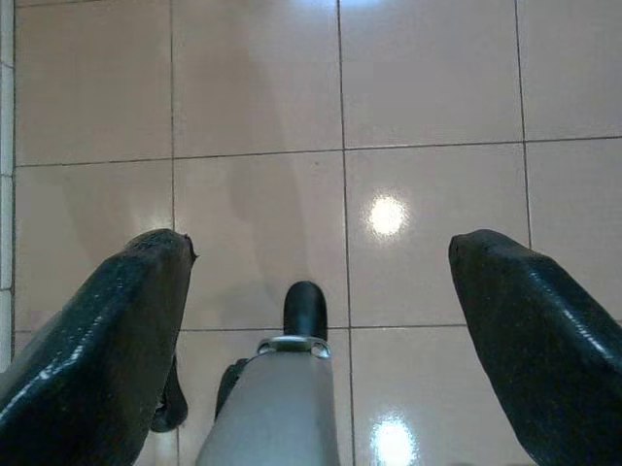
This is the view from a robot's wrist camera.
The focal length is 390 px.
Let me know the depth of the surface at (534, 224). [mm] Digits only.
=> 621
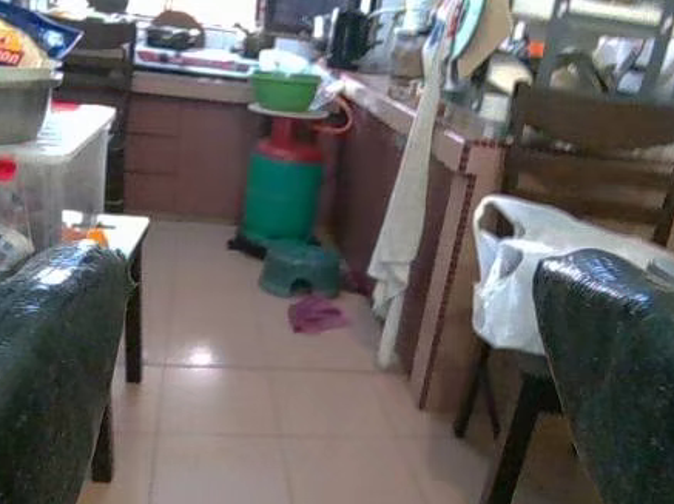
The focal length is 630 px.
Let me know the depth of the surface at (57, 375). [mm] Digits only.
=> 68
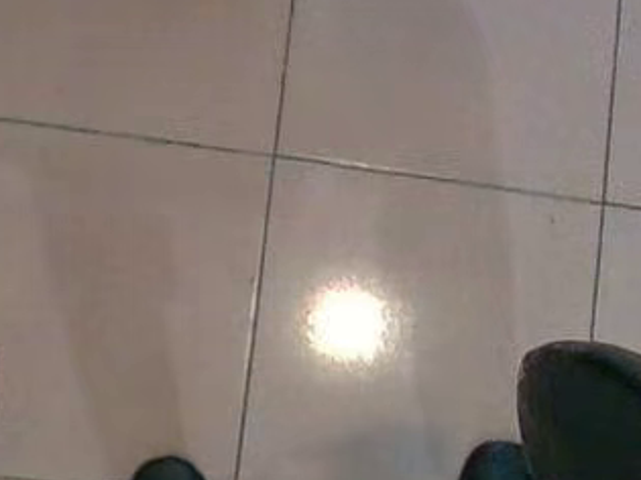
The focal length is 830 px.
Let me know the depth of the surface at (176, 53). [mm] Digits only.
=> 665
